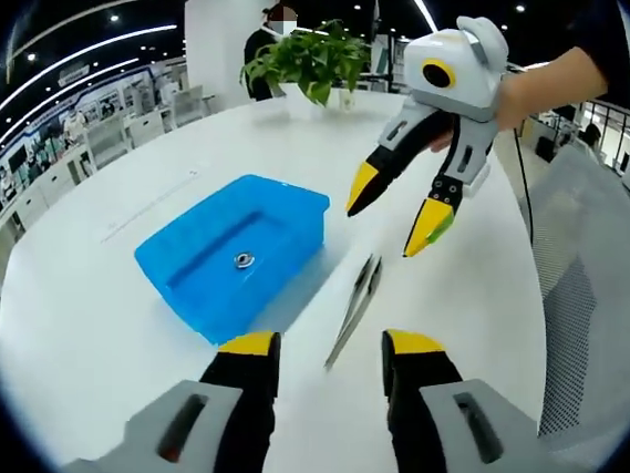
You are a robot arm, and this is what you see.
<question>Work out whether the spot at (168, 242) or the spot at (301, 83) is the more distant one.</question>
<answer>the spot at (301, 83)</answer>
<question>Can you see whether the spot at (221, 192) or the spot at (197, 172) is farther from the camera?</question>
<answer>the spot at (197, 172)</answer>
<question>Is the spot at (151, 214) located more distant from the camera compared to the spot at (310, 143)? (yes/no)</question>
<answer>no</answer>
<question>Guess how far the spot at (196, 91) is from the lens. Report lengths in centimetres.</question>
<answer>211.0 cm</answer>
